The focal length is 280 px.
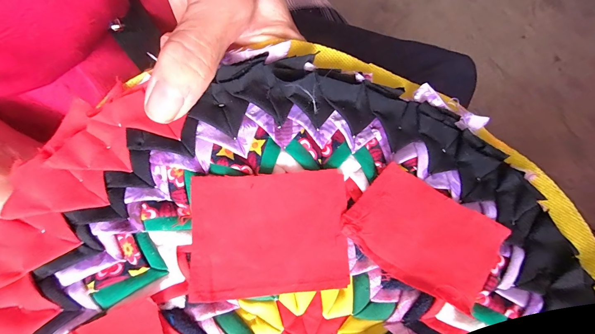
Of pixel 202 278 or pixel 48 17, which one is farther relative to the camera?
pixel 48 17

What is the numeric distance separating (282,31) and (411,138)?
3.52 inches

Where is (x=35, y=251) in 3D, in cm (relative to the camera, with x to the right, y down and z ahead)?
(-12.0, 3.9, 12.6)

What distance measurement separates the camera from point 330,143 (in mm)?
143

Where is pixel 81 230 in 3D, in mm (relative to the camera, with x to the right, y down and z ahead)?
(-100, 29, 127)

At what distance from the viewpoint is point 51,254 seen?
126 mm

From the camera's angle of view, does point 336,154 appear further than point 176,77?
Yes

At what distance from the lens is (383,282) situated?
0.131m

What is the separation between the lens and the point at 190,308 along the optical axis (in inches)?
4.94

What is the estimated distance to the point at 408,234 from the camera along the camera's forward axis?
13.4 centimetres

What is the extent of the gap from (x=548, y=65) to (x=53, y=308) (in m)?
1.525

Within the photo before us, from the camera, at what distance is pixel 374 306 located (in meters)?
0.128

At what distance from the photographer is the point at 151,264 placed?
0.414 ft

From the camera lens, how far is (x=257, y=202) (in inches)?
5.05

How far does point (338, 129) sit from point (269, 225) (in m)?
0.061

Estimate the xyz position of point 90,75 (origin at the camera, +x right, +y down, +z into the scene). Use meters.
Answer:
(-0.155, -0.068, 0.206)

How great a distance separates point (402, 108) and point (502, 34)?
1.415m

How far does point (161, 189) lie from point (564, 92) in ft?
4.776

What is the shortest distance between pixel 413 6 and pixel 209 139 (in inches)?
60.76

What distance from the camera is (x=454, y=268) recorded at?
0.130 m

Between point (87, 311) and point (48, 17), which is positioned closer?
point (87, 311)
